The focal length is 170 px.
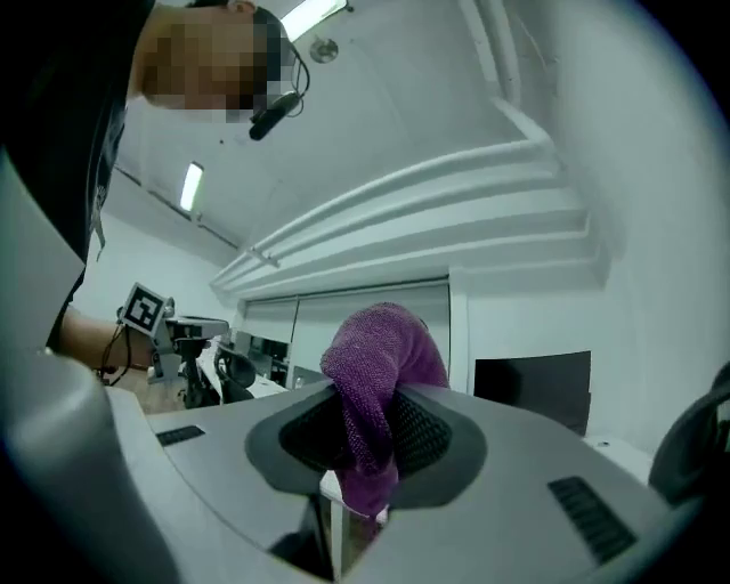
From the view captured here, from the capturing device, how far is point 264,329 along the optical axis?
7.561ft

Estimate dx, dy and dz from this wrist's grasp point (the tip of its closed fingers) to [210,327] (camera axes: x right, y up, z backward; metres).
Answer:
(-0.294, -0.018, -0.149)

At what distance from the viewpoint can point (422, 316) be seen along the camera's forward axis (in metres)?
1.264

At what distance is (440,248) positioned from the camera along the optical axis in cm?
116.6

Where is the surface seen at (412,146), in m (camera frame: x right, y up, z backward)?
(0.476, 1.581, -1.539)

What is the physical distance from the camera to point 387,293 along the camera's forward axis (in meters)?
1.483

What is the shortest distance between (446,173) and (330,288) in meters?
1.415

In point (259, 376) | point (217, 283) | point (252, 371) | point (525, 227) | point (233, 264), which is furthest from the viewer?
point (217, 283)

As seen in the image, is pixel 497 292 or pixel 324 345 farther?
pixel 324 345

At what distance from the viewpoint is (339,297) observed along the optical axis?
175.5 cm

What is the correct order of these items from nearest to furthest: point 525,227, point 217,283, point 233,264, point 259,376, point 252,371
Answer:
point 252,371, point 525,227, point 259,376, point 233,264, point 217,283

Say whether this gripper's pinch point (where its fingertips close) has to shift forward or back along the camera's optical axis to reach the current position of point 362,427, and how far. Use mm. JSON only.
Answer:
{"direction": "back", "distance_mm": 30}

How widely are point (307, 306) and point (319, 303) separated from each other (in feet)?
0.675

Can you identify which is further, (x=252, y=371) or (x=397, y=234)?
(x=397, y=234)

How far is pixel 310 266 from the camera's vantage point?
172.7cm

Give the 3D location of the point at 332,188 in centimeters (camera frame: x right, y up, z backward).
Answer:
(-48.7, 136.4, -208.9)

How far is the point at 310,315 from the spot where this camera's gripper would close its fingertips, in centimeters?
190.6

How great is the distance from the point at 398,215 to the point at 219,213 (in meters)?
3.618

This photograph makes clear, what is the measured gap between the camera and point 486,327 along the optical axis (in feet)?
2.809

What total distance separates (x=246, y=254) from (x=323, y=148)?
4.924 feet

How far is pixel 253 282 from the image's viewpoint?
2.373 metres

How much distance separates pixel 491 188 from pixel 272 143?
235.7 centimetres

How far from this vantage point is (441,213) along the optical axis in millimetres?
1093

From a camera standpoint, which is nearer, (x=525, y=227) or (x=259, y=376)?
(x=525, y=227)

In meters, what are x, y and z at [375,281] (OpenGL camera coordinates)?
(0.060, 0.080, -1.470)

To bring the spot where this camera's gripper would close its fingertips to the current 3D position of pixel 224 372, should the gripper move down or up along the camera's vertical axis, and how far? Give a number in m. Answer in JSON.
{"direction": "down", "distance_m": 0.333}

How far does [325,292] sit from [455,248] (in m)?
1.344
